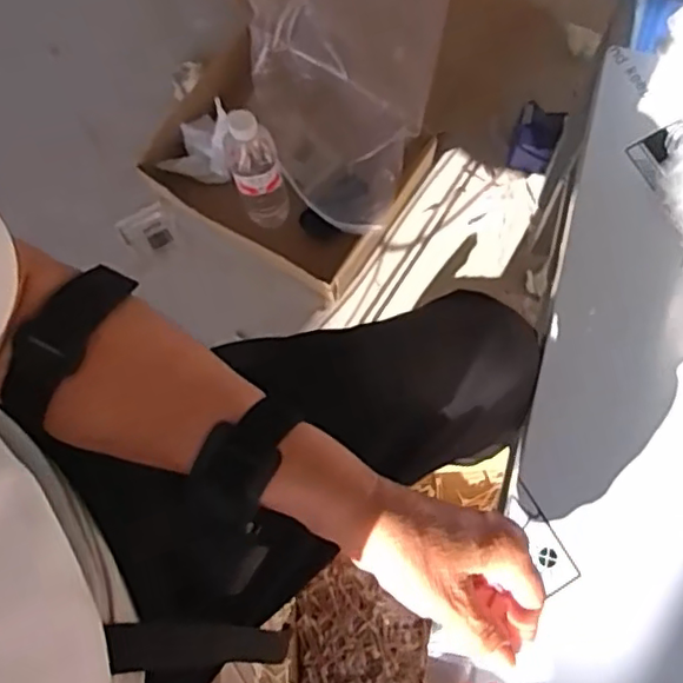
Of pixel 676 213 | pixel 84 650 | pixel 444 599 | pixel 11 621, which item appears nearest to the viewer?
pixel 11 621

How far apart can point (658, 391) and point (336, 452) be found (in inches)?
11.65

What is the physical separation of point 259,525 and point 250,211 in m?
0.727

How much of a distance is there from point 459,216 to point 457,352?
1.960 ft

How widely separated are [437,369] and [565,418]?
0.113 metres

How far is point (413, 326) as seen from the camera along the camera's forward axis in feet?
1.728

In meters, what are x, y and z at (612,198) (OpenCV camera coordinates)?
(0.222, -0.116, 0.565)

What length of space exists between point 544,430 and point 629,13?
402 mm

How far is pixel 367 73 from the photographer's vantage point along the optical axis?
105.6cm

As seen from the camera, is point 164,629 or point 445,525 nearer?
point 445,525

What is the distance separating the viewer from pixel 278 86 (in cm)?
107.5

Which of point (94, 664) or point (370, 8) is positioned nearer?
point (94, 664)

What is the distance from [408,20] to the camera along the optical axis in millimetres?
1018

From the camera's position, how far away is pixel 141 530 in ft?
1.393

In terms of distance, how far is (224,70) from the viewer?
1061mm

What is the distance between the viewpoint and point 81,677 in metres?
0.263

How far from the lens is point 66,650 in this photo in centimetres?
25.7

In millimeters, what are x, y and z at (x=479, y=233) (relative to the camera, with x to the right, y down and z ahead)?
(208, -159, 1053)

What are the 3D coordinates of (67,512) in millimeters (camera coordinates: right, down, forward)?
(-148, 96, 413)

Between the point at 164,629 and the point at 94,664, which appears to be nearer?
the point at 94,664

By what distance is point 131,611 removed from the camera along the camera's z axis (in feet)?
1.289

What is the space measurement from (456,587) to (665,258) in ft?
1.142

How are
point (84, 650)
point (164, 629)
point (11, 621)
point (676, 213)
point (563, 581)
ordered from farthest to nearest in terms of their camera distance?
point (676, 213), point (563, 581), point (164, 629), point (84, 650), point (11, 621)
